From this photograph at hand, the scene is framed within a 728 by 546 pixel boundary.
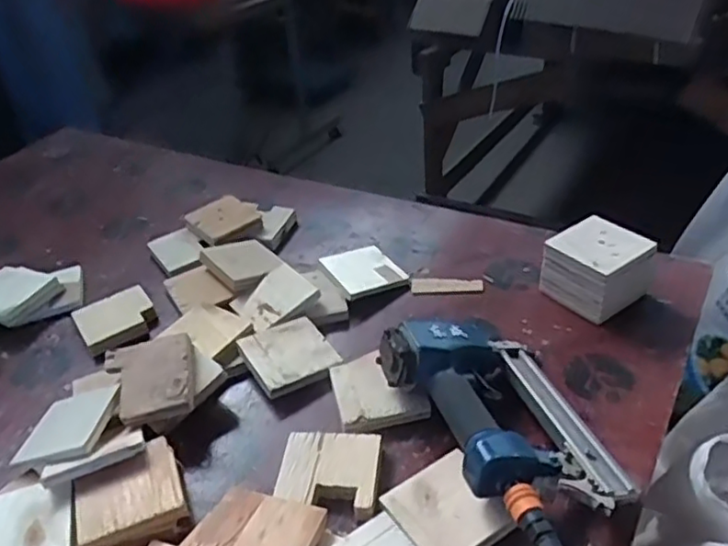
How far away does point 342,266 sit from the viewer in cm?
83.5

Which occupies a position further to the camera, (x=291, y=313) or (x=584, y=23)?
(x=584, y=23)

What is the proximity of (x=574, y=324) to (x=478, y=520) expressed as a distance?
28.7cm

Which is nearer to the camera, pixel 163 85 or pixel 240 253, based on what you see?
pixel 240 253

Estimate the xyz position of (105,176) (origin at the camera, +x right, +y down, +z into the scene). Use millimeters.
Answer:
(-433, -161, 1102)

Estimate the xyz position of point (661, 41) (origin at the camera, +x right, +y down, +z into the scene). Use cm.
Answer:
(58.5, -45.5, 129.5)

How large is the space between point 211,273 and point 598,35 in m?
0.90

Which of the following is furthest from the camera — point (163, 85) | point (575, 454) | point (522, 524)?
point (163, 85)

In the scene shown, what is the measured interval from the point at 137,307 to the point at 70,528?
29.8 centimetres

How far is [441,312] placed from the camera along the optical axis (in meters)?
0.81

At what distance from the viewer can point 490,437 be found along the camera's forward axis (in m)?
0.56

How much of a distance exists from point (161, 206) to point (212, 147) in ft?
4.02

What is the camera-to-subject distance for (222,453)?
0.65 meters

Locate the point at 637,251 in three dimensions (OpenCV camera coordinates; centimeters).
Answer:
(31.2, -2.5, 75.0)

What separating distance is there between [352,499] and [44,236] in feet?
2.09

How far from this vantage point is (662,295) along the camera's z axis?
0.79 meters

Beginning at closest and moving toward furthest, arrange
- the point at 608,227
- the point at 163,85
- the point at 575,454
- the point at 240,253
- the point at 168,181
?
the point at 575,454 → the point at 608,227 → the point at 240,253 → the point at 168,181 → the point at 163,85

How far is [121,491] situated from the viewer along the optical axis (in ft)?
1.92

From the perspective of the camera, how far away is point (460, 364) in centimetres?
63.6

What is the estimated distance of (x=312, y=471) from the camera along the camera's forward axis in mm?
605

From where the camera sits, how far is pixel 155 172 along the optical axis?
109.6 cm

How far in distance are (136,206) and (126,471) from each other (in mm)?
553

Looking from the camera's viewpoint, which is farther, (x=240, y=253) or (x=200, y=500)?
(x=240, y=253)
